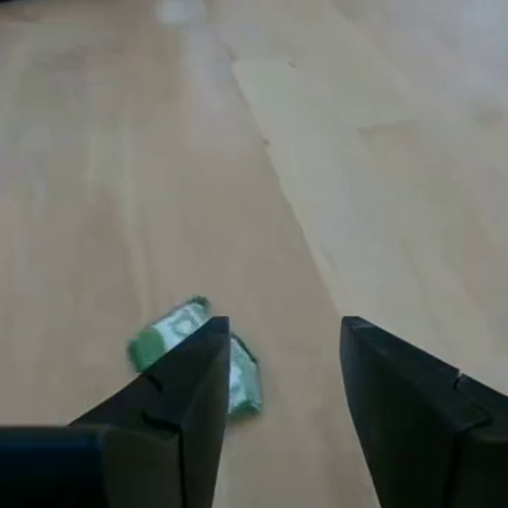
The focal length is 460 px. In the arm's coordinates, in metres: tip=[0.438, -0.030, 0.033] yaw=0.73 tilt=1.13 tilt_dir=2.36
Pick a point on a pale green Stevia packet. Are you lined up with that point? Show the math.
Pale green Stevia packet: pixel (157, 339)
Where the gripper would land, going straight down: (288, 407)
Error right in the image ≈ -0.042 m
Error up in the image ≈ 0.024 m
Image right, in the arm's axes = (cos(yaw), sin(yaw)) = (cos(0.73), sin(0.73)) = (0.745, 0.667)
Image up, in the arm's axes = (-sin(yaw), cos(yaw)) = (-0.667, 0.745)
Move = error right × image right + error up × image up = -0.042 × (0.745, 0.667) + 0.024 × (-0.667, 0.745) = (-0.047, -0.010) m
Goal = tip + move = (0.438, -0.030) + (-0.047, -0.010) = (0.391, -0.040) m
Length of the move = √((-0.047)² + (-0.010)²) = 0.048 m
Lined up (within 0.02 m)? 0.048 ≥ 0.02, so no
